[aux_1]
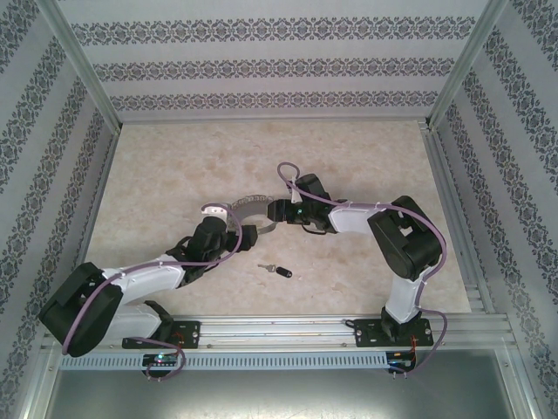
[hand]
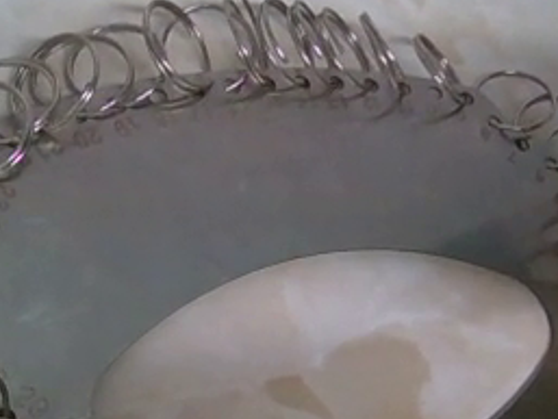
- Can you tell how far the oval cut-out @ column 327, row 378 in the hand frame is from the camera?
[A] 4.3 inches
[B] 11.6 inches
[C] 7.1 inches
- C
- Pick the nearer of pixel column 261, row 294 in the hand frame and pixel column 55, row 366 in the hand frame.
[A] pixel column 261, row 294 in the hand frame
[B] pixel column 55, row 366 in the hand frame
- B
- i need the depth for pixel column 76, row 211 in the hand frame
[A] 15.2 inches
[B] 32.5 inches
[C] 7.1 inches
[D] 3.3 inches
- C
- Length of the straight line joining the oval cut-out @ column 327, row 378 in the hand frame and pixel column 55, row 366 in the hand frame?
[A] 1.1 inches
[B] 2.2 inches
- B
